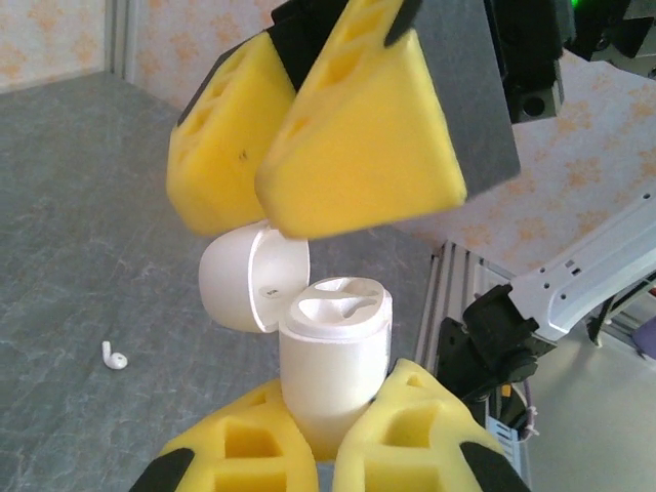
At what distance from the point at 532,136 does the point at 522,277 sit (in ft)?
1.024

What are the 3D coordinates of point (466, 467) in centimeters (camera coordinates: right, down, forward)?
(2.0, 3.1, 5.6)

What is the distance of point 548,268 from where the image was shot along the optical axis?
15.94 inches

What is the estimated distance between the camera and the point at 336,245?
633 mm

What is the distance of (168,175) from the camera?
0.105m

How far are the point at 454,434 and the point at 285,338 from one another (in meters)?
0.032

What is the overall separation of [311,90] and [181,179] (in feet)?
0.136

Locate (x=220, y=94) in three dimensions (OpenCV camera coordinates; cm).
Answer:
(-3.0, -4.5, 12.0)

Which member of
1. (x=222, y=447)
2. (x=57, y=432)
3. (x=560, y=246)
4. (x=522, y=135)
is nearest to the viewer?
(x=222, y=447)

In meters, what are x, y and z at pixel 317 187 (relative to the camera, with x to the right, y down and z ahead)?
(-0.001, -0.011, 0.074)

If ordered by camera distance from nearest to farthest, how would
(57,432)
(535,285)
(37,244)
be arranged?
(57,432) → (535,285) → (37,244)

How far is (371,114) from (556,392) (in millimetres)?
647

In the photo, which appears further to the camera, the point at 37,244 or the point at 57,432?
the point at 37,244

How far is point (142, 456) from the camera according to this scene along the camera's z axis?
1.084 feet

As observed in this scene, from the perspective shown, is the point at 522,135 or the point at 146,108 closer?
the point at 522,135

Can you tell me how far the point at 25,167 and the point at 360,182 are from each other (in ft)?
1.935

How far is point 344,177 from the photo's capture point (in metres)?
0.074

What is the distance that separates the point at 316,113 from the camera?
7.3cm

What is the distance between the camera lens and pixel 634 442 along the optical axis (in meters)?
0.558

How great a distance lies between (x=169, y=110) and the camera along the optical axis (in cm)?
73.9

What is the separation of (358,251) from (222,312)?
22.51 inches

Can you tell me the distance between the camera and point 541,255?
72.5cm

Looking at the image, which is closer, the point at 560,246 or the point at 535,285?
the point at 535,285
